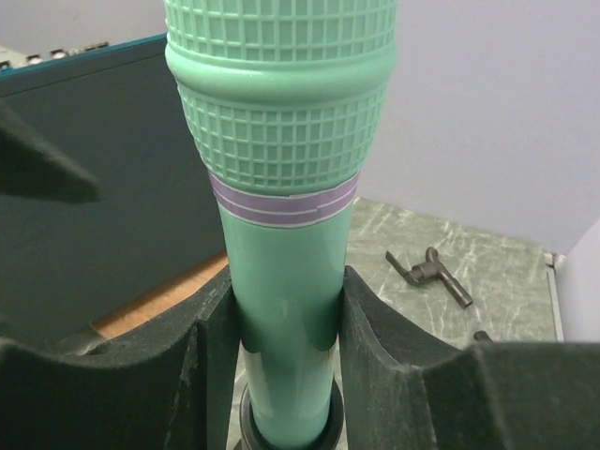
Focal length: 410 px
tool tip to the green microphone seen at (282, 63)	0.096 meters
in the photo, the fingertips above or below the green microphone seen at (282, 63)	below
